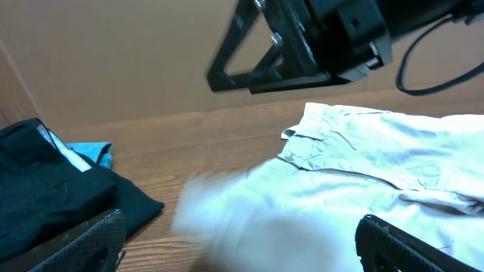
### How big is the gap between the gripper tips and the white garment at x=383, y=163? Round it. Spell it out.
Thirty-two centimetres

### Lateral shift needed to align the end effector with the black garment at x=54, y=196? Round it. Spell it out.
Twenty-one centimetres to the left

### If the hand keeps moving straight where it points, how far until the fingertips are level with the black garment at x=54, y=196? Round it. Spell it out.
Fourteen centimetres

